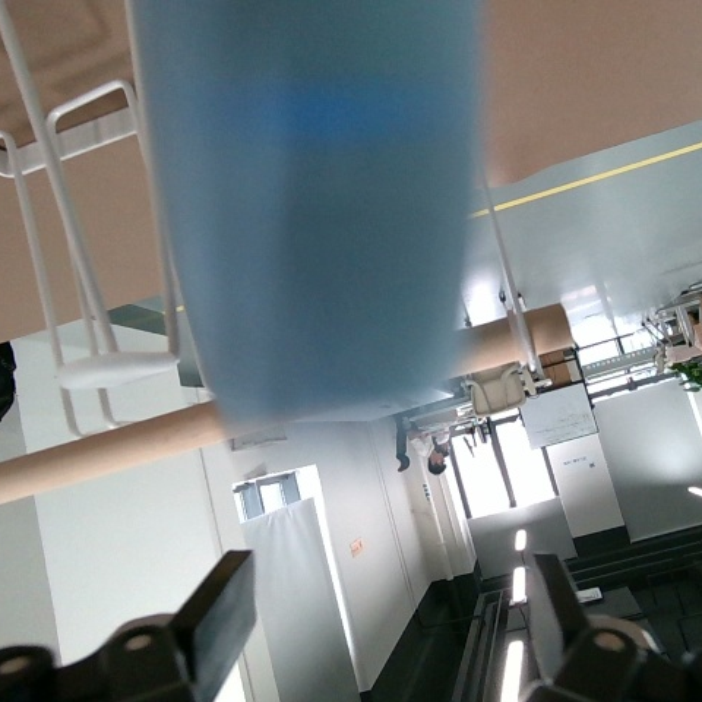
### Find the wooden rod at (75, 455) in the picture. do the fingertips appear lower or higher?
In the picture, the fingertips appear lower than the wooden rod at (75, 455).

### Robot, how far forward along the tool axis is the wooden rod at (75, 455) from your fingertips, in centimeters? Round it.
About 2 centimeters.

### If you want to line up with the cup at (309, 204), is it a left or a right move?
Left, that's it.

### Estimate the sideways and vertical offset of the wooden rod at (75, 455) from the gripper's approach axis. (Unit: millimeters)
The gripper should go 104 millimeters to the left and 29 millimeters up.

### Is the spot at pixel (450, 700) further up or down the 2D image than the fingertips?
The spot at pixel (450, 700) is further down in the 2D image.

